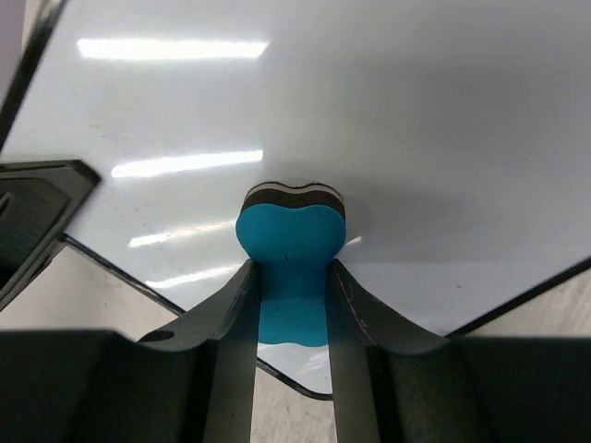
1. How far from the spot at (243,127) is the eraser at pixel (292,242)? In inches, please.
about 1.8 inches
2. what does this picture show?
A gripper holding a blue object with a dark layered end against a shiny white board.
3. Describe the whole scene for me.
Two dark gripper fingers are closed around a blue object with a dark, wavy layer and a light edge at its far end. Behind it is a glossy whitish panel with bright streaks of reflected light and thin black edging. A black bracket-like part sits at the left, and a pale speckled surface shows below the panel.
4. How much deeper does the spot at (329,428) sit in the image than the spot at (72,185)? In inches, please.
about 3.9 inches
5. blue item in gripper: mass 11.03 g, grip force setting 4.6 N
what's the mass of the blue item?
The blue item's mass is 11.03 g.
